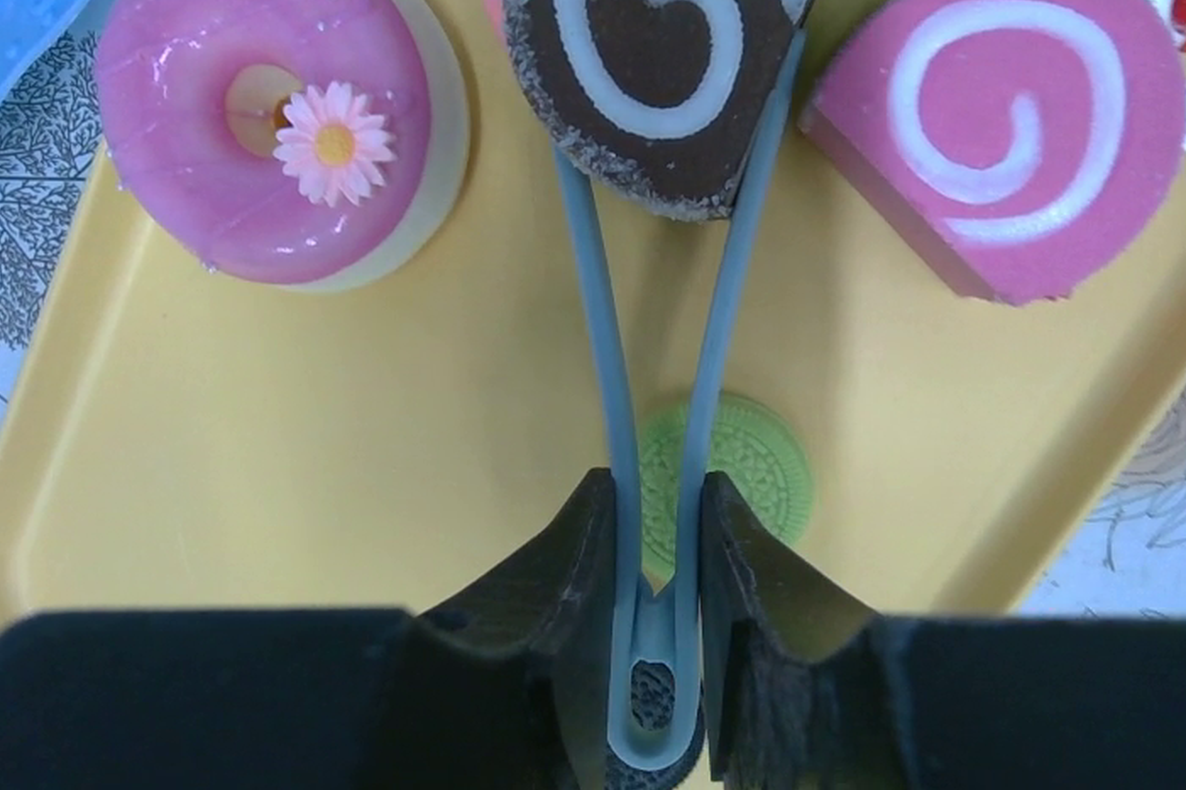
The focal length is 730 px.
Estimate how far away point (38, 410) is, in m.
0.175
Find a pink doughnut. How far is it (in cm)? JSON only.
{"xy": [210, 48], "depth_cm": 13.2}
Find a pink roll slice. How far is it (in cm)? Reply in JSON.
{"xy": [997, 112], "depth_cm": 11.7}
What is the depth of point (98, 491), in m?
0.185
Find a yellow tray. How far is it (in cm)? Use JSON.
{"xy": [274, 449], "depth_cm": 17.8}
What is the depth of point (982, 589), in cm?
16.6
